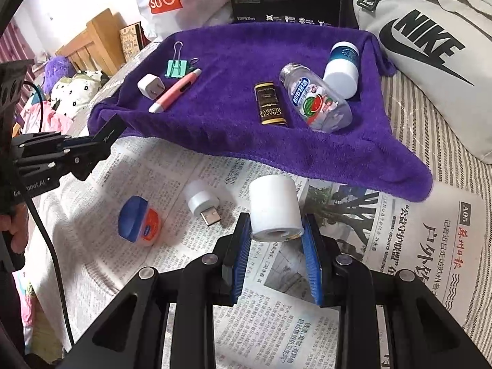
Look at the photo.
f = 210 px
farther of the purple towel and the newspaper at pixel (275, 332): purple towel
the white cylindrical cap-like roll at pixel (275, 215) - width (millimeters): 26
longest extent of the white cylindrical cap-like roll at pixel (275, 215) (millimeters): 38
